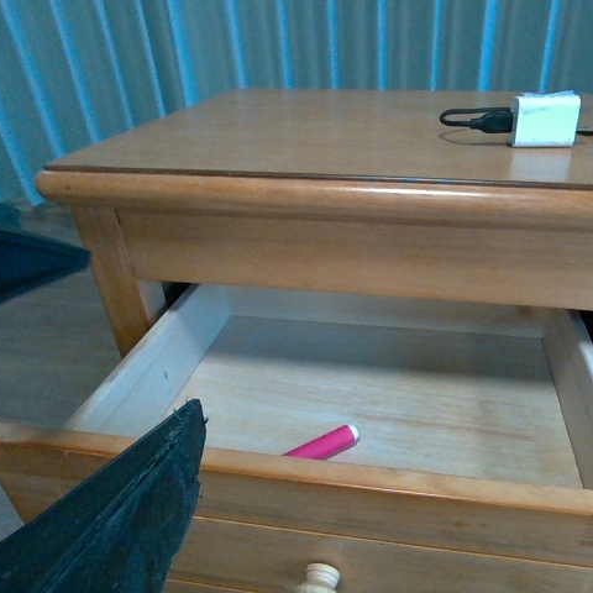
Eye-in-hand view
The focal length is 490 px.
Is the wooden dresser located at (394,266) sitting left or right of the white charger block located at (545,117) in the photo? Left.
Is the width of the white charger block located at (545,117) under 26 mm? Nope.
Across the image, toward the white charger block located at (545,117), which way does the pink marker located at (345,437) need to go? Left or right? Right.
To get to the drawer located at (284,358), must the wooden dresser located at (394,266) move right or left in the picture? Left.
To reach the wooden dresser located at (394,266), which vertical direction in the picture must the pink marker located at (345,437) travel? Up.
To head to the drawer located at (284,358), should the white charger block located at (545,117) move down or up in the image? Down.
